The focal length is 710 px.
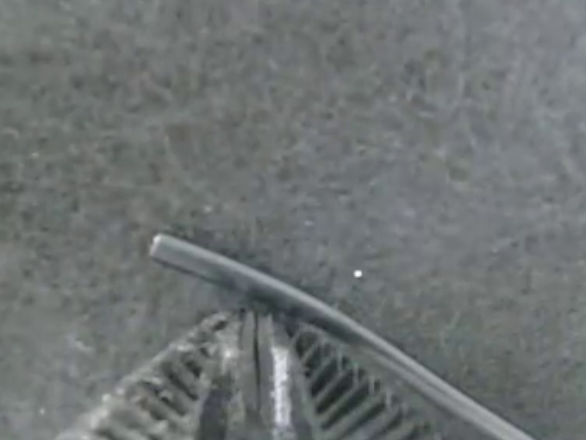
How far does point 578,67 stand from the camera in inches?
4.06

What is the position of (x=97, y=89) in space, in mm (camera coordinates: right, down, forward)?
(-28, -19, 105)

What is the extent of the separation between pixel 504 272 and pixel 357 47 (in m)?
0.043

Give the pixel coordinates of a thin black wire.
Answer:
(460,406)

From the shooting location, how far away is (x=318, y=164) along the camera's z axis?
0.354 feet

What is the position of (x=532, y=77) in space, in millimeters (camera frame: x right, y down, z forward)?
(35, -21, 104)

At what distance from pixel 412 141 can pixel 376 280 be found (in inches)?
0.91

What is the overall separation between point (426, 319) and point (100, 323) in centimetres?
5.3

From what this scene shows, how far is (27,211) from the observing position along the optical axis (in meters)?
0.110

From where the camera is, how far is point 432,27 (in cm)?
10.2

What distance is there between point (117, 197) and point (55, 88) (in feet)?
0.059

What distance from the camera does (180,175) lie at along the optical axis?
10.8 centimetres

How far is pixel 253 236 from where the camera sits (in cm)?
11.1

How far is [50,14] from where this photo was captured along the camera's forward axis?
102 mm

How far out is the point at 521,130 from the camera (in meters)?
0.106
